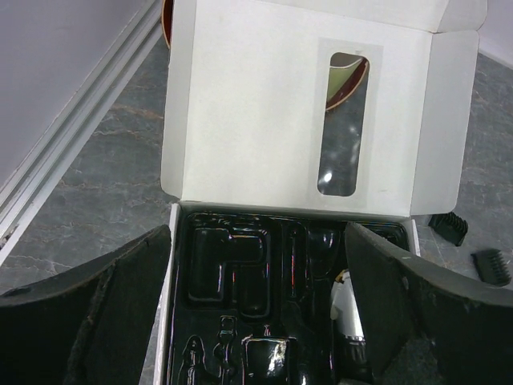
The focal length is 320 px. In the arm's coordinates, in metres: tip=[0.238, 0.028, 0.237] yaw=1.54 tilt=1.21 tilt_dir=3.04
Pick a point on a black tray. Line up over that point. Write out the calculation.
Black tray: at (253, 276)
Where the gripper would land: (225, 270)
Offset right in the image: about 0.030 m
Offset up in the image: about -0.006 m
Image right, in the arm's axes = (cos(yaw), sin(yaw)) = (cos(1.54), sin(1.54)) = (0.031, 1.000)
Image up, in the arm's axes = (-sin(yaw), cos(yaw)) = (-1.000, 0.031)
Move = offset right * image right + offset up * image up = 0.030 * (0.031, 1.000) + (-0.006) * (-1.000, 0.031) = (0.007, 0.030) m
New position = tip + move = (0.238, 0.028) + (0.007, 0.030) = (0.245, 0.058) m
Distance to move = sqrt(0.007^2 + 0.030^2) = 0.031 m
Already lined up (within 0.02 m)? 0.031 >= 0.02, so no
